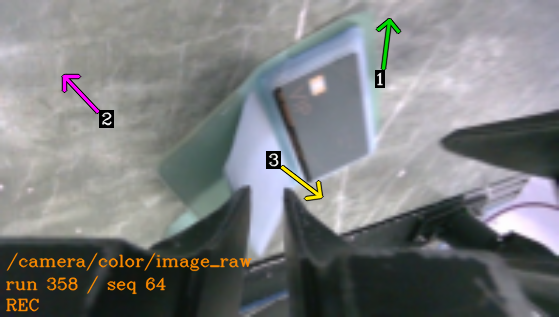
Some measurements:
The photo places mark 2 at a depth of 122 mm.
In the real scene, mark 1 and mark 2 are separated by 192 mm, point to point.
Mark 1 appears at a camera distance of 193 mm.
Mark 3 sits 262 mm from the camera.
